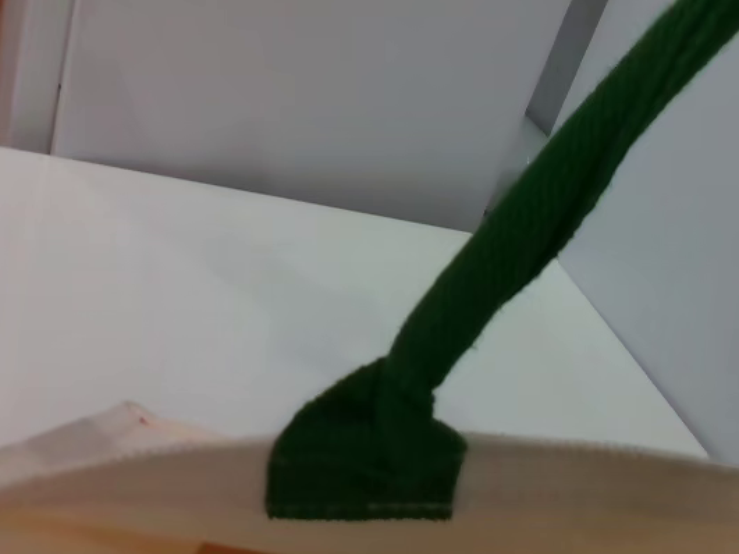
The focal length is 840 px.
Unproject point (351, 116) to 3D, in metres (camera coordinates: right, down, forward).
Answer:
(-0.017, -0.150, 0.785)

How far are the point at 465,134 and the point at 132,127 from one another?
0.314 metres

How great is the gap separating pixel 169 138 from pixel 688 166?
0.439 meters

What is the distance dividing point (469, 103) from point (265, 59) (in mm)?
205

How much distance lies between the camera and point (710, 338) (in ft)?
2.081

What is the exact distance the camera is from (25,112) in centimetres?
70.2

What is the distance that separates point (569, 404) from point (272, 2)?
406mm

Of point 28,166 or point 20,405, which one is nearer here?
point 20,405

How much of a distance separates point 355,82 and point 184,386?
1.237 feet

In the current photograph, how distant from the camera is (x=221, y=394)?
497 millimetres

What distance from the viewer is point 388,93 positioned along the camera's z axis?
78.4 centimetres

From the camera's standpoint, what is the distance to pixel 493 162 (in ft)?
2.814

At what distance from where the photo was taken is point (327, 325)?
1.961 ft

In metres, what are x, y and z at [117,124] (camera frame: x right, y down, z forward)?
(-0.214, -0.130, 0.725)

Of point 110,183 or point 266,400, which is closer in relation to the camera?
point 266,400

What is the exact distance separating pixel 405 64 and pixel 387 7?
5.7cm

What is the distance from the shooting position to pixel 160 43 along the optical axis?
700 mm

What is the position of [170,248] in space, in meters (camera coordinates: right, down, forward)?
(-0.146, -0.021, 0.623)

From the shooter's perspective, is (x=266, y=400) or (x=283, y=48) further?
(x=283, y=48)

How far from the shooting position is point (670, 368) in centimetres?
67.0

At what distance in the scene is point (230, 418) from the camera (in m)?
0.481
